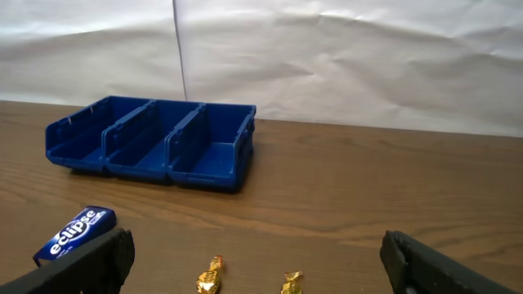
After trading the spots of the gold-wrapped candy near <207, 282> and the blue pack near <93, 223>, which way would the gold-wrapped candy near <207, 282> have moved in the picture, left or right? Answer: left
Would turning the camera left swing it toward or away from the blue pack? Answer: toward
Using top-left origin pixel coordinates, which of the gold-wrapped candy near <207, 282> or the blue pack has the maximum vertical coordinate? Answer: the gold-wrapped candy
